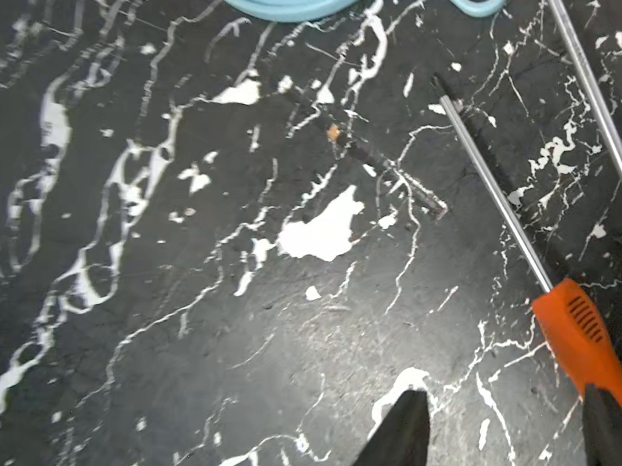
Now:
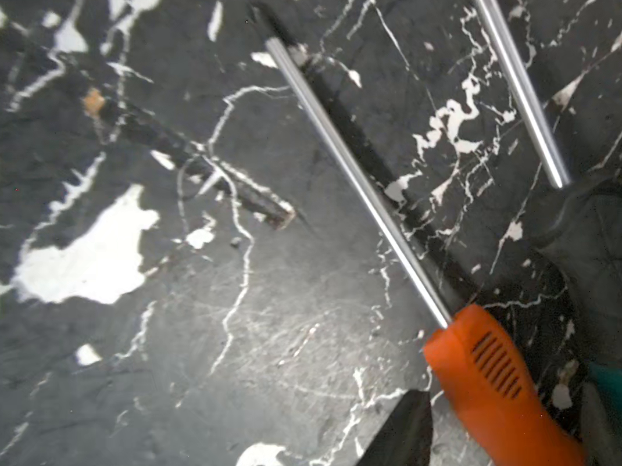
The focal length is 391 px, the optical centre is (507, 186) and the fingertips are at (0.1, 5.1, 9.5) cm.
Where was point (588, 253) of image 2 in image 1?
out of view
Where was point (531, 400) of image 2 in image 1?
[608, 349]
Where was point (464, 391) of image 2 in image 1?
[559, 337]
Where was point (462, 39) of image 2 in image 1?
[565, 96]
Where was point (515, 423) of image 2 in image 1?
[597, 361]
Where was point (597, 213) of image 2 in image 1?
out of view
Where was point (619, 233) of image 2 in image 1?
out of view
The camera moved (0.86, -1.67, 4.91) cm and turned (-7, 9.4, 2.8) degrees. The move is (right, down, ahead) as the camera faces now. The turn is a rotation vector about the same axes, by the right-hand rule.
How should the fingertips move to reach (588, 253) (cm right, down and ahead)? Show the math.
Same point in image 1: out of view, so can't triangulate
Estimated depth ≈ 9.2 cm
Right of the camera = (x - centre x) · depth / focal length = (588 - 507) · 9.2 / 391 = 1.9 cm
Down from the camera = (y - centre y) · depth / focal length = (253 - 186) · 9.2 / 391 = 1.6 cm
From the fingertips = (right, down, depth) - fingertips = (1.9, 1.6, 9.2) - (0.1, 5.1, 9.5) = (1.8, -3.5, -0.3) cm
Between the fingers? no
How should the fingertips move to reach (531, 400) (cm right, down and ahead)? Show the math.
Same point in image 1: (608, 349)
Lens distortion: small
Corrected for the turn = (608, 349) rotated by (7, -9.4, -2.8) degrees = (545, 288)
Disparity in y = 288 - 400 = -112 px
Pixels from centre = 288 - 186 = 102 px
Depth = (focal length · move down - pixels from centre · move ahead) / disparity = (391 · (-1.67) - 102 · 4.91) / (-112) = (-652.97 - 500.82) / (-112) = -1153.79 / (-112) = 10.3 cm
Right of the camera ≈ 0.6 cm
Down from the camera ≈ 5.3 cm
From the fingertips = (right, down, depth) - fingertips = (0.6, 5.3, 10.3) - (0.1, 5.1, 9.5) = (0.5, 0.2, 0.8) cm
Between the fingers? maybe
